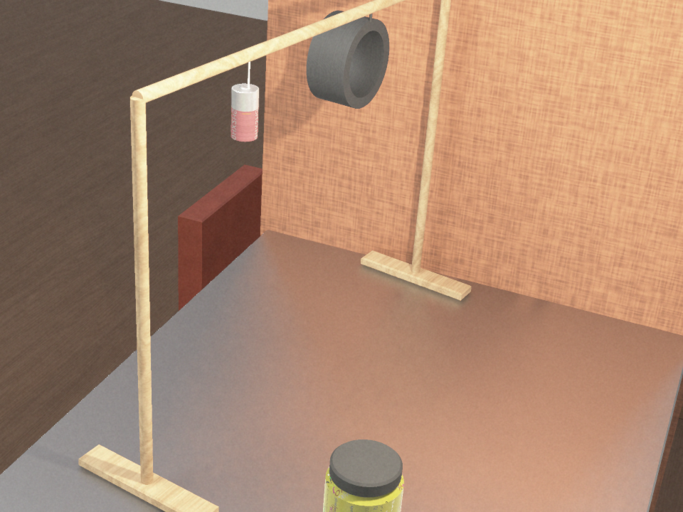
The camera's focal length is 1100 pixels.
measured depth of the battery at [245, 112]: 1.044 m.
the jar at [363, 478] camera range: 0.915 m.
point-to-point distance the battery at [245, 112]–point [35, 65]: 4.009 m.
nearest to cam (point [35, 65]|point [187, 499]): Point [187, 499].
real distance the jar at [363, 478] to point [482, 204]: 0.640 m.
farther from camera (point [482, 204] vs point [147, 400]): Point [482, 204].
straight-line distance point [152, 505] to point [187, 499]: 0.037 m.
